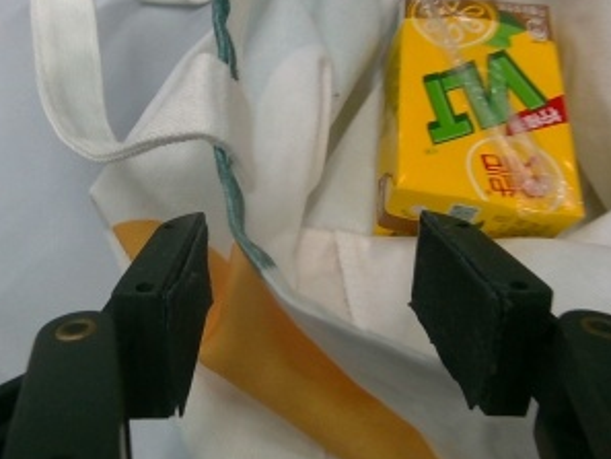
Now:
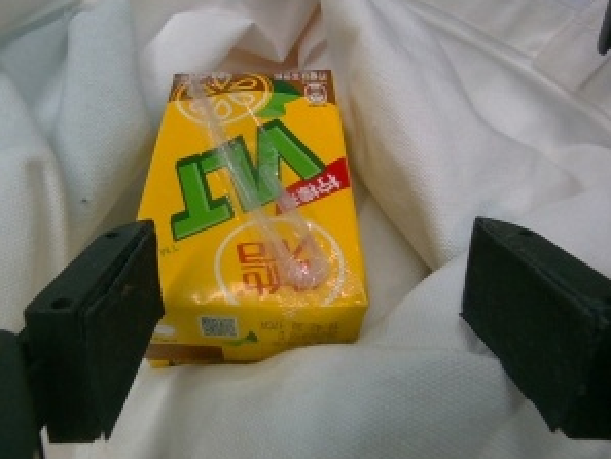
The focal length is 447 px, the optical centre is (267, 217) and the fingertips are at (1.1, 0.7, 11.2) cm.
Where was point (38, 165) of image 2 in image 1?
[323, 62]
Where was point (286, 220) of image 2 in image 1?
[516, 141]
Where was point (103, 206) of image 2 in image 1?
[343, 102]
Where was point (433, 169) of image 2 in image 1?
out of view
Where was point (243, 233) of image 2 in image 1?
[484, 146]
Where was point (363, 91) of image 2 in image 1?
[588, 36]
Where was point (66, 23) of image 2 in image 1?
out of view
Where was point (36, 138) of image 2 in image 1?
[318, 38]
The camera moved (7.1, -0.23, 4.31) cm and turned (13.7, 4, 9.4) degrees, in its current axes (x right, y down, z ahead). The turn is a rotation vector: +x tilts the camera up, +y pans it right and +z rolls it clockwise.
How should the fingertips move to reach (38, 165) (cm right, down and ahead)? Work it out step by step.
Same point in image 1: (323, 62)
Lens distortion: small
Without the rotation = (323, 62) rotated by (-13.7, -4, -9.4) degrees = (273, 171)
Shift in x = 273 - 38 = 235 px
Pixels from centre = 273 - 267 = 6 px
Depth = (focal length * move right - pixels from centre * move ahead) / shift = (447 * 7.1 - 6 * 4.31) / 235 = (3173.7 - 25.86) / 235 = 3147.84 / 235 = 13.4 cm
Right of the camera = (x - centre x) * depth / focal length = (38 - 267) * 13.4 / 447 = -6.9 cm
Down from the camera = (y - centre y) * depth / focal length = (165 - 217) * 13.4 / 447 = -1.6 cm
Offset = (right, down, depth) - fingertips = (-6.9, -1.6, 13.4) - (1.1, 0.7, 11.2) = (-8.0, -2.3, 2.2) cm
Between the fingers? no
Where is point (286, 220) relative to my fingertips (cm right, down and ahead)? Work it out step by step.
Same point in image 1: (516, 141)
Lens distortion: small
Without the rotation = (516, 141) rotated by (-13.7, -4, -9.4) degrees = (466, 214)
Shift in x = 466 - 286 = 180 px
Pixels from centre = 466 - 267 = 199 px
Depth = (focal length * move right - pixels from centre * move ahead) / shift = (447 * 7.1 - 199 * 4.31) / 180 = (3173.7 - 857.69) / 180 = 2316.01 / 180 = 12.9 cm
Right of the camera = (x - centre x) * depth / focal length = (286 - 267) * 12.9 / 447 = 0.5 cm
Down from the camera = (y - centre y) * depth / focal length = (220 - 217) * 12.9 / 447 = 0.1 cm
Offset = (right, down, depth) - fingertips = (0.5, 0.1, 12.9) - (1.1, 0.7, 11.2) = (-0.6, -0.6, 1.7) cm
Between the fingers? no
